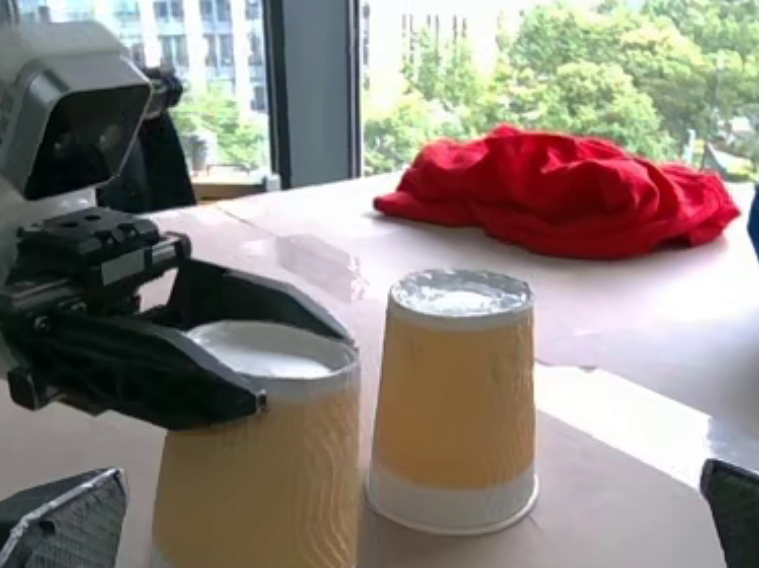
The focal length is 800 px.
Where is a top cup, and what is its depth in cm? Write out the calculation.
Position in the image: (453, 469)
Edge pixels: (452, 270), (452, 532)
Size in the image = 532 - 270 = 262 px
Physical size ≈ 10.0 cm
Distance = focal length * physical size / size in the image = 800 * 10.0 / 262 = 30.5 cm
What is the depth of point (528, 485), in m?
0.31
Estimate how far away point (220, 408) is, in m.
0.21
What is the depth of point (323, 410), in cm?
22.6
